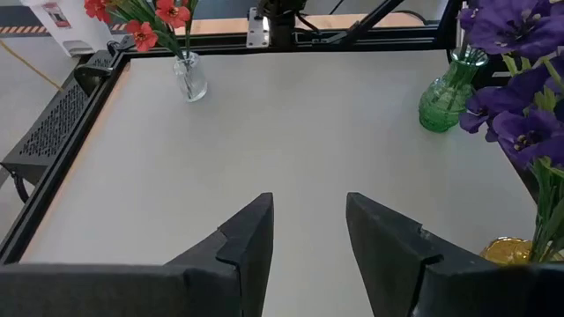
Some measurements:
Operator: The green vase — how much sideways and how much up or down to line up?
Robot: 239 mm to the right, then 5 mm up
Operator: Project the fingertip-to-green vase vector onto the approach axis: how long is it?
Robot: 349 mm
